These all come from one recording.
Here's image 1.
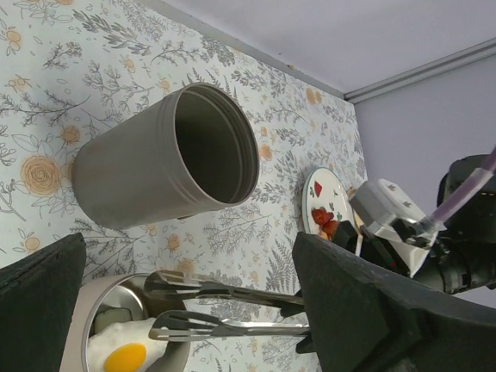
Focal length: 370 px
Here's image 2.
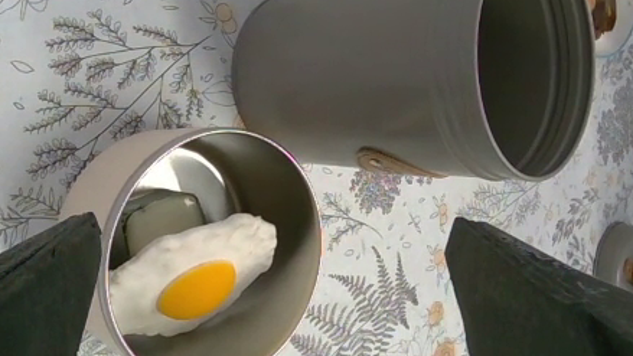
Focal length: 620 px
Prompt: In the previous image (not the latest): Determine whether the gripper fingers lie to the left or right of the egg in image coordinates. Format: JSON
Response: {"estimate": "right"}

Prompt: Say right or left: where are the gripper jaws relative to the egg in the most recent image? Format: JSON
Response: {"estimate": "right"}

